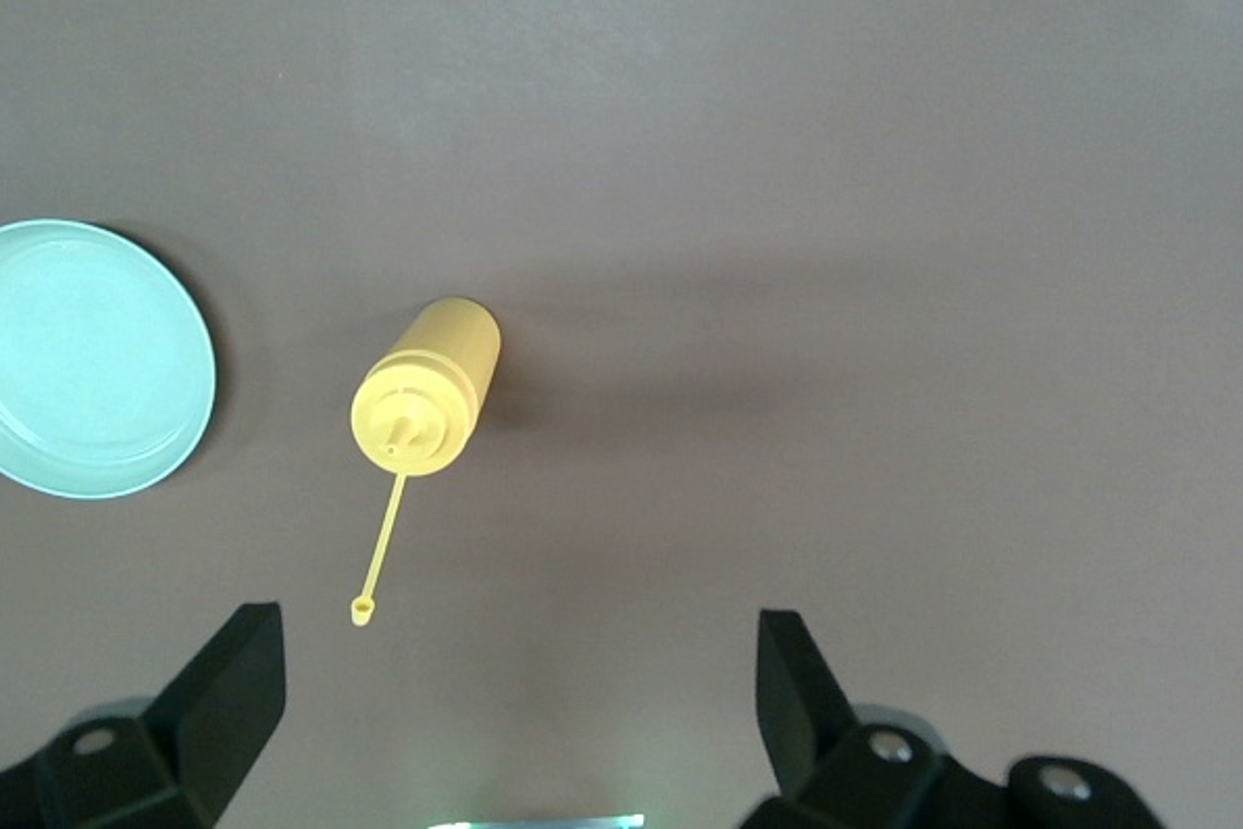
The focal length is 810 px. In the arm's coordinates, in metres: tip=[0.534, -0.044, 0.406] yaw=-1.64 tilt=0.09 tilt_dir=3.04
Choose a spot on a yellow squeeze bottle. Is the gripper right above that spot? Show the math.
Yellow squeeze bottle: at (417, 403)
Where the gripper would land: (562, 297)
Offset right in the image ≈ -0.070 m
Offset up in the image ≈ -0.025 m
Image right, in the arm's axes = (cos(yaw), sin(yaw)) = (cos(-1.64), sin(-1.64)) = (-0.069, -0.998)
Image up, in the arm's axes = (-sin(yaw), cos(yaw)) = (0.998, -0.069)
Move = offset right · image right + offset up · image up = -0.070 · (-0.069, -0.998) + (-0.025) · (0.998, -0.069) = (-0.020, 0.072) m
Target = tip + move = (0.534, -0.044) + (-0.020, 0.072) = (0.514, 0.028) m
Length of the move = √((-0.020)² + 0.072²) = 0.075 m
Lined up (within 0.02 m)? 0.075 ≥ 0.02, so no
